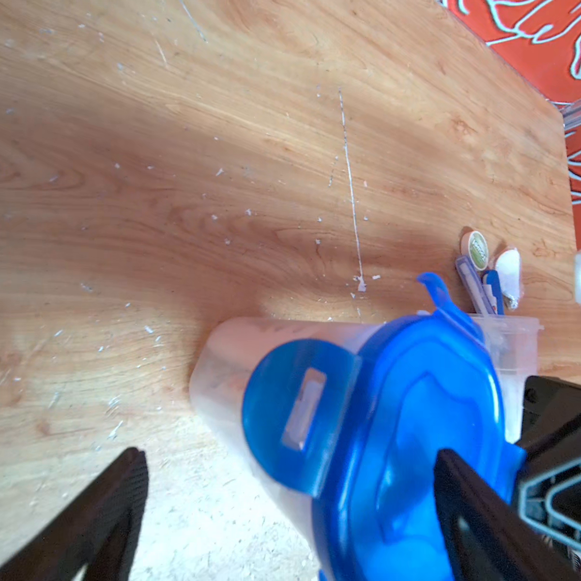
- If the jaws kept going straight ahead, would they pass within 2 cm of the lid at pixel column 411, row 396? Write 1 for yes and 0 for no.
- 0
